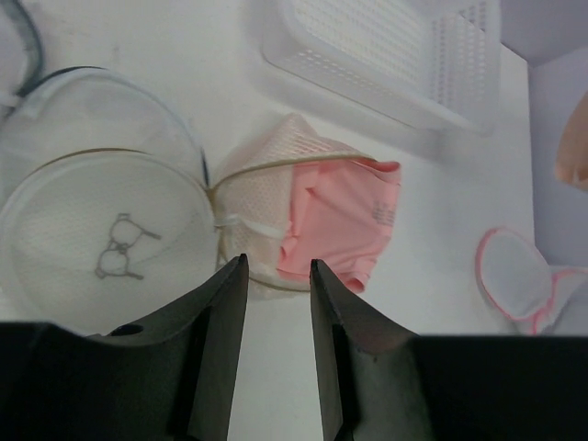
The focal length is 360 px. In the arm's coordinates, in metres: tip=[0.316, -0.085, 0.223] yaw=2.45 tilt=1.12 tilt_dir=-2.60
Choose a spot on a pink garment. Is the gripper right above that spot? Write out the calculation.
Pink garment: at (344, 197)
Where the gripper would land: (157, 266)
Error right in the image: about 0.148 m
Error up in the image: about 0.067 m
Image right, in the arm's axes = (cos(yaw), sin(yaw)) = (cos(2.45), sin(2.45)) = (-0.770, 0.638)
Image up, in the arm's axes = (-sin(yaw), cos(yaw)) = (-0.638, -0.770)
Move = error right * image right + error up * image up = 0.148 * (-0.770, 0.638) + 0.067 * (-0.638, -0.770) = (-0.157, 0.043) m
Target = tip + move = (0.316, -0.085) + (-0.157, 0.043) = (0.159, -0.042) m
Length of the move = sqrt((-0.157)^2 + 0.043^2) = 0.163 m
Lined up (within 0.02 m)? 0.163 >= 0.02, so no
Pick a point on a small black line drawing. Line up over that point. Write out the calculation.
Small black line drawing: at (125, 231)
Where the gripper would land: (157, 266)
Error right in the image: about -0.030 m
Error up in the image: about 0.028 m
Image right, in the arm's axes = (cos(yaw), sin(yaw)) = (cos(2.45), sin(2.45)) = (-0.770, 0.638)
Image up, in the arm's axes = (-sin(yaw), cos(yaw)) = (-0.638, -0.770)
Move = error right * image right + error up * image up = -0.030 * (-0.770, 0.638) + 0.028 * (-0.638, -0.770) = (0.005, -0.041) m
Target = tip + move = (0.316, -0.085) + (0.005, -0.041) = (0.321, -0.126) m
Length of the move = sqrt(0.005^2 + (-0.041)^2) = 0.041 m
Already lined up (within 0.02 m)? 0.041 >= 0.02, so no
